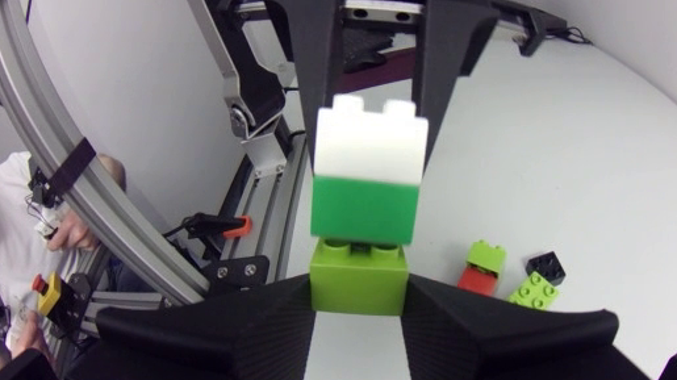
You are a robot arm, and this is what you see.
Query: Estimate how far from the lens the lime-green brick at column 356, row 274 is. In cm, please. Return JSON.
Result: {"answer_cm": 10.2}
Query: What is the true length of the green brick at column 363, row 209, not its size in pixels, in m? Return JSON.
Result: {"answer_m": 0.030}
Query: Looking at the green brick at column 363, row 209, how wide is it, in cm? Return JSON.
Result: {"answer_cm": 1.8}
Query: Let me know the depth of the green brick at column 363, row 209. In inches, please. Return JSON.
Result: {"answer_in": 3.4}
